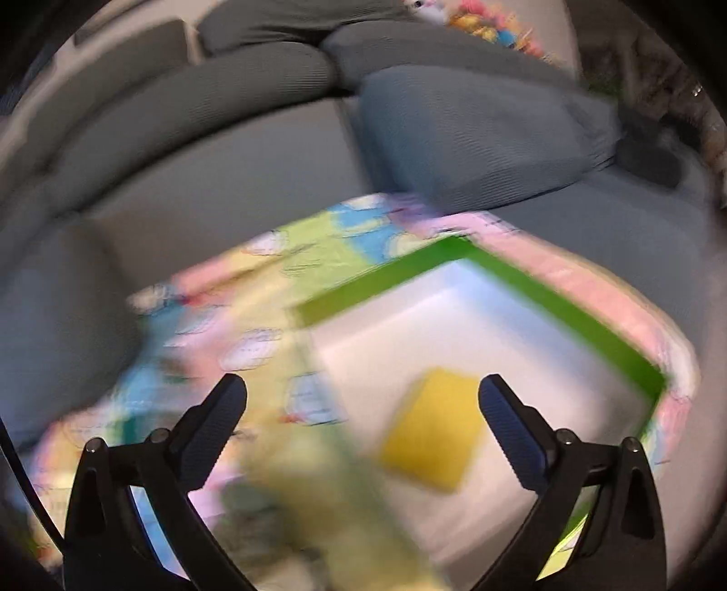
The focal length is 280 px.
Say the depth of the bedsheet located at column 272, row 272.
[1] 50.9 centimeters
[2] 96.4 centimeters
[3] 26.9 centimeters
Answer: 1
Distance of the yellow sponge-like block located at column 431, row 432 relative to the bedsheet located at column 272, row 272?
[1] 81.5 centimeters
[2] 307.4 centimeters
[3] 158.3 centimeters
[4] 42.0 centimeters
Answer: 4
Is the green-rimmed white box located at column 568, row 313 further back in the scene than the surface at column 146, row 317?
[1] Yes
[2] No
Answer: 2
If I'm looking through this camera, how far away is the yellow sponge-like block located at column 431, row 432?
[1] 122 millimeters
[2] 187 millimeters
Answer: 2
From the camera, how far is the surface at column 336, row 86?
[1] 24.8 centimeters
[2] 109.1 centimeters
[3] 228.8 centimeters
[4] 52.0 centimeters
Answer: 4
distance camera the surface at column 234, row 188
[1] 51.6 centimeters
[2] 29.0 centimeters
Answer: 1
